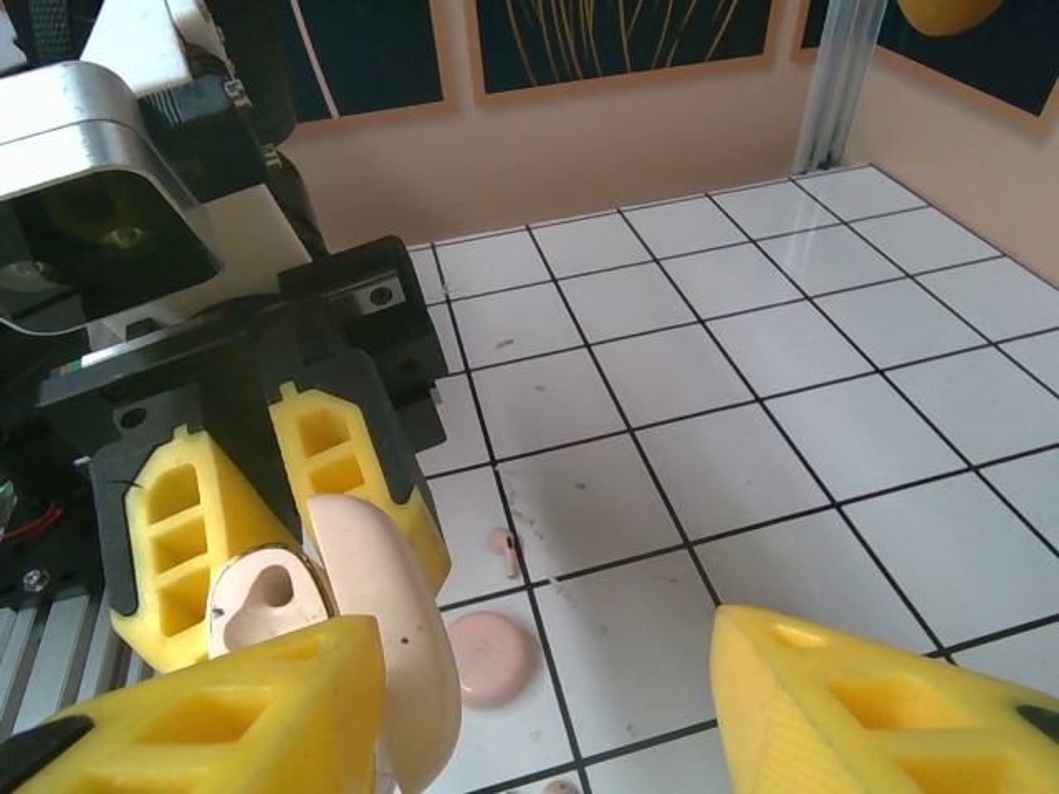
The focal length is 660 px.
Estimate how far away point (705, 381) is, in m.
0.498
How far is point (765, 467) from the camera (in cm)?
43.5
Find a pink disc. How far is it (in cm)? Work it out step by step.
Location: (490, 645)
Edge pixels: (483, 612), (502, 703)
Span in the image = √((502 − 483)² + (703 − 612)²) = 93 px
Physical span ≈ 4.6 cm
Depth = focal length × physical span ÷ span in the image = 660 × 4.6 ÷ 93 = 32.6 cm
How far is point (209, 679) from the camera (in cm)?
7.1
